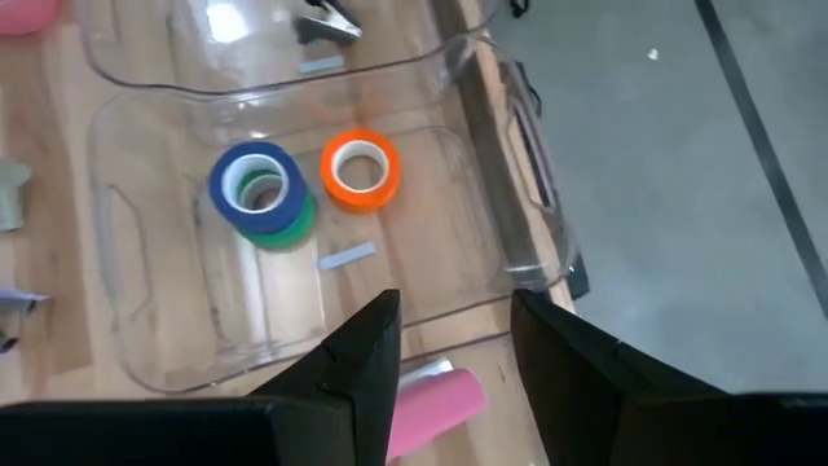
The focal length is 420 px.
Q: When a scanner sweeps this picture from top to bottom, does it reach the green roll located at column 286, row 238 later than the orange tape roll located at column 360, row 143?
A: Yes
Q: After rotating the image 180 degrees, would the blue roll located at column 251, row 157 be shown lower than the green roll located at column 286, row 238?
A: Yes
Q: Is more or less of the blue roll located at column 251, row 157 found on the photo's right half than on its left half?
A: Less
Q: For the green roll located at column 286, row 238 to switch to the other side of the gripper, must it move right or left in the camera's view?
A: Right
